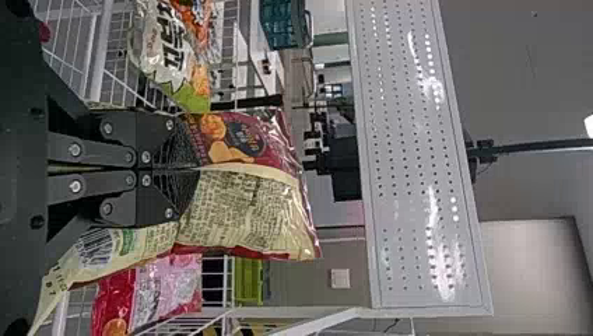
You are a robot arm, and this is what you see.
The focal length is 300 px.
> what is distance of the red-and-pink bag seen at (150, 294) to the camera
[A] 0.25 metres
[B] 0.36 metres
[B]
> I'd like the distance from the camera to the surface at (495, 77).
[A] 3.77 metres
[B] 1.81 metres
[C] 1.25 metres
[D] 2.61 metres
[D]
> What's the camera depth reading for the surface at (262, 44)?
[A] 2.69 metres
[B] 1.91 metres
[B]
